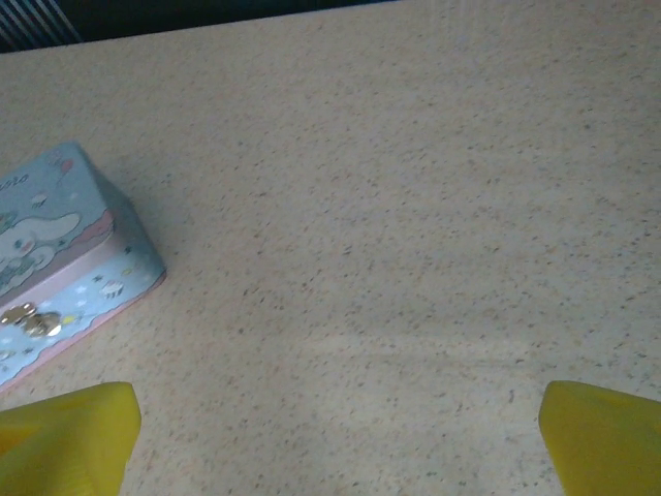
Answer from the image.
[request] Which is farther away in this picture, the surface at x=181, y=141 or the surface at x=154, y=285?
[reply] the surface at x=181, y=141
[request] For this image, is the surface at x=586, y=333 less than 10 centimetres away from the camera?
[reply] no
[request] Of the surface at x=541, y=458 and the surface at x=209, y=91, which one is farther from the camera?
[reply] the surface at x=209, y=91
